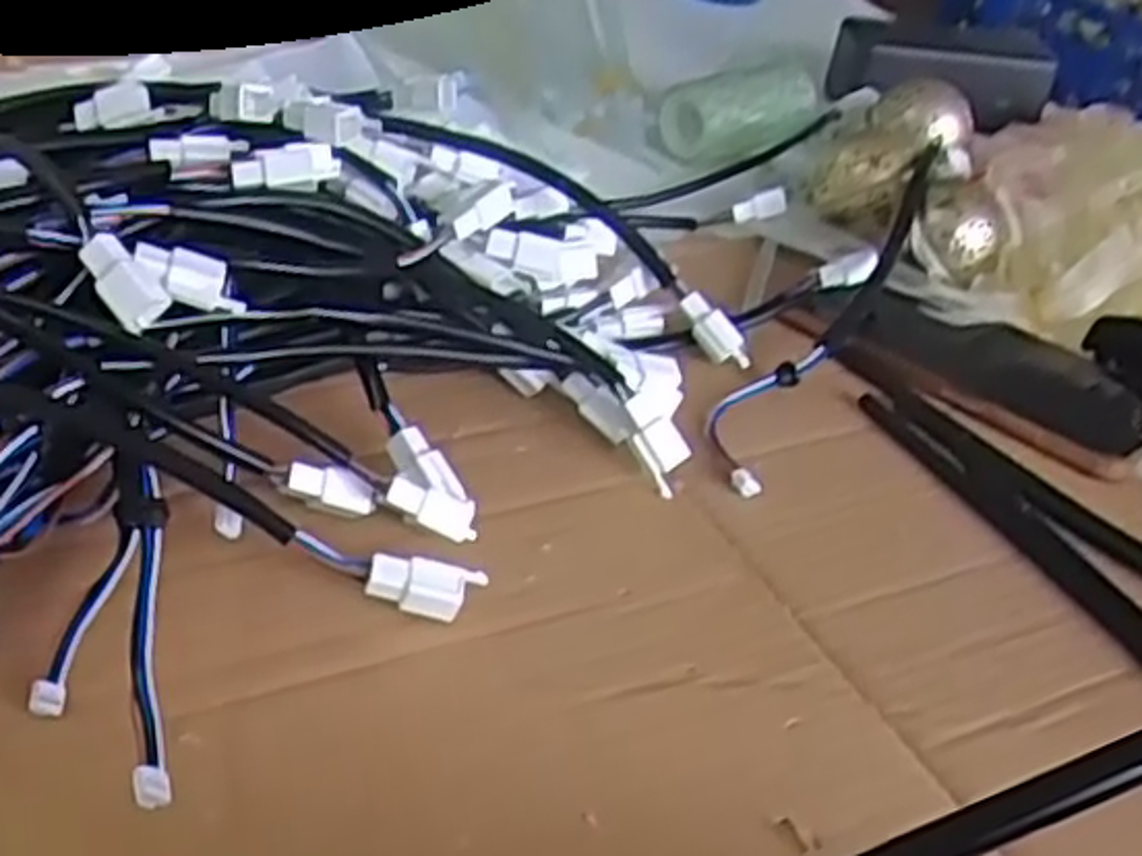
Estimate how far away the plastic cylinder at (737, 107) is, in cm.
73.9
